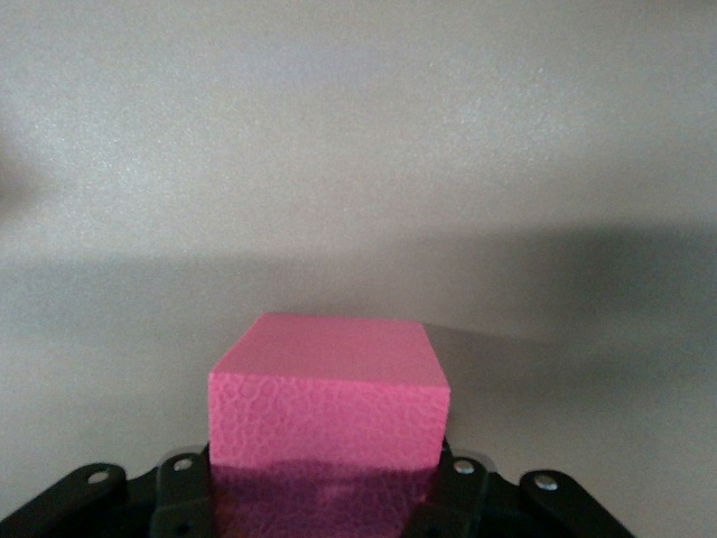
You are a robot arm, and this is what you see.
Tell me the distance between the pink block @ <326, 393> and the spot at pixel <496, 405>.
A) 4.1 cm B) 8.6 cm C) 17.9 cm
B
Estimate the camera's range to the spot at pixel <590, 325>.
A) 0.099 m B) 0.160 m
B
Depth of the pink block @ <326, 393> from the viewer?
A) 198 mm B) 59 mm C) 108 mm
C
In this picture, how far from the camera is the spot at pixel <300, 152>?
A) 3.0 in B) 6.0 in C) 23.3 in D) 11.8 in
B
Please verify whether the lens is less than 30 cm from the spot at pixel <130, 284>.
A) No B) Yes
B
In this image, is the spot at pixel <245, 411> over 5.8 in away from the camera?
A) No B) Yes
A
